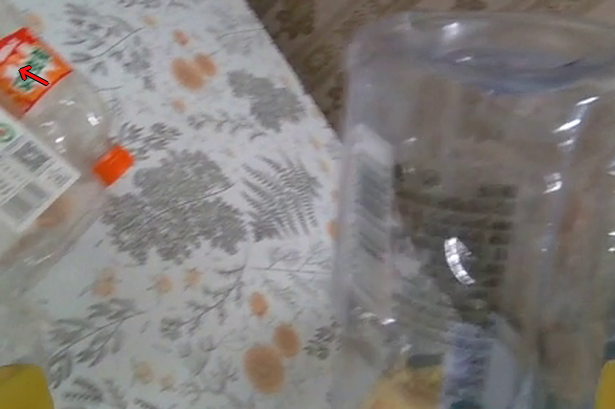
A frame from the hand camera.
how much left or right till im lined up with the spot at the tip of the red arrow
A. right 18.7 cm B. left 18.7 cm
B
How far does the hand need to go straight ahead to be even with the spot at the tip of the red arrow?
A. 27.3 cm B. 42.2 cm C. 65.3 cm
A
